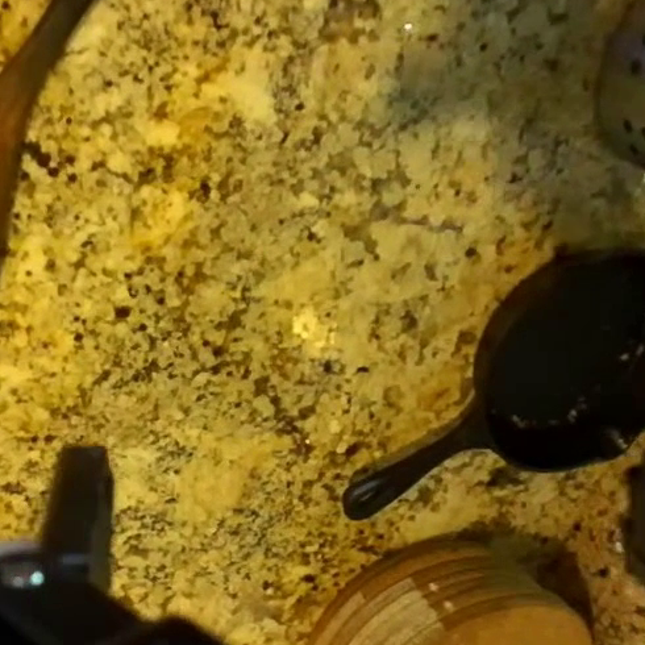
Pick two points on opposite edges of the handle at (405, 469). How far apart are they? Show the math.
Real span ≈ 10.5 cm
Endpoints: (344, 508), (484, 420)
Span in the image = √((484 - 344)² + (508 - 420)²) = 165 px
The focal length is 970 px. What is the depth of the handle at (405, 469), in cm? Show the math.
Depth = focal length × real span / span in the image = 970 × 10.5 / 165 = 61.7 cm
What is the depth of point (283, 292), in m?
0.542
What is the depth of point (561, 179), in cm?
55.7
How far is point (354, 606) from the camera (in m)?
0.656
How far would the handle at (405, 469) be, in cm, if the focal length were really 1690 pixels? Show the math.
Depth = focal length × real span / span in the image = 1690 × 10.5 / 165 = 107.5 cm
